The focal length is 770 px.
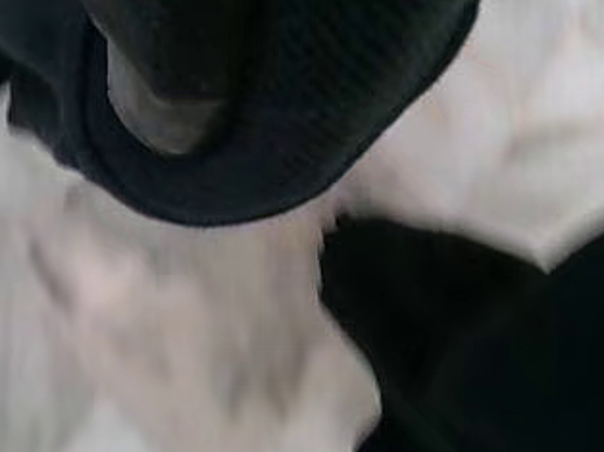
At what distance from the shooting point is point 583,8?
2.303 ft

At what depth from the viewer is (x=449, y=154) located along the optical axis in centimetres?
70.4

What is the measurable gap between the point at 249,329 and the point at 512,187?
274mm

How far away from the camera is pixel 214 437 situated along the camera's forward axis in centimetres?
74.8

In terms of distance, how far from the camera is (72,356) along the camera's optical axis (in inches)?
27.09

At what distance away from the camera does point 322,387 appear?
760 mm

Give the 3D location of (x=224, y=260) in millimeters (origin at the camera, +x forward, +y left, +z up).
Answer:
(692, 71, -30)

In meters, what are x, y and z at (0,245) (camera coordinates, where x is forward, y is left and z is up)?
(0.640, 0.260, -0.016)

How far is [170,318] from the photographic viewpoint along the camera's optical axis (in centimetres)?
69.8

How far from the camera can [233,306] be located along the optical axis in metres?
0.71

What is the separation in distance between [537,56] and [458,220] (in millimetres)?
161

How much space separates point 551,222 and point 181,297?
0.35 metres

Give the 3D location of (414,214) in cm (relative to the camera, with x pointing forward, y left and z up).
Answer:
(70.8, -10.0, 1.2)

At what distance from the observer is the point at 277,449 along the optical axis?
0.77 meters

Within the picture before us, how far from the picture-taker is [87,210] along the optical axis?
648 mm
